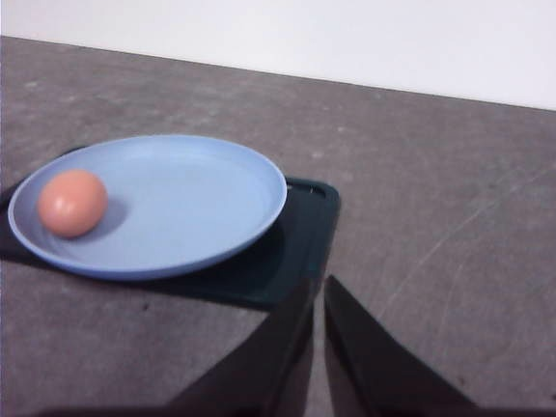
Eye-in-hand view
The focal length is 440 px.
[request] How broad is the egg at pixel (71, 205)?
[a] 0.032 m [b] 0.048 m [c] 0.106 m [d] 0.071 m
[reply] b
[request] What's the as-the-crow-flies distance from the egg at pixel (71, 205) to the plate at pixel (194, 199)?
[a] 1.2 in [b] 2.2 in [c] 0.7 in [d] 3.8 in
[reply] d
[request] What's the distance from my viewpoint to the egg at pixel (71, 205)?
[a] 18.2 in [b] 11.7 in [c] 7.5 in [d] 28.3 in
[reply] b
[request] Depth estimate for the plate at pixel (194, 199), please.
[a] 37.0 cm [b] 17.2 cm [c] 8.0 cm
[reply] a
